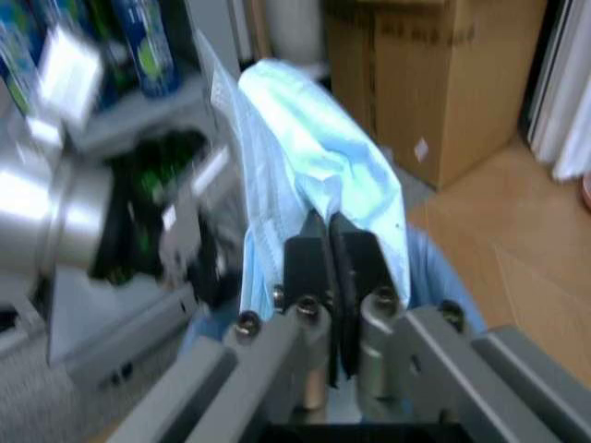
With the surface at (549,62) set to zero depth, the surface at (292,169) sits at -62 cm.
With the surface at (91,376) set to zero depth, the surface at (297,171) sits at -43 cm.
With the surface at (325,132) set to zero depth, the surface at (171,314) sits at 47 cm.
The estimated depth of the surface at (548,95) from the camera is 78 cm.
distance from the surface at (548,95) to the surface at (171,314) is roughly 103 cm
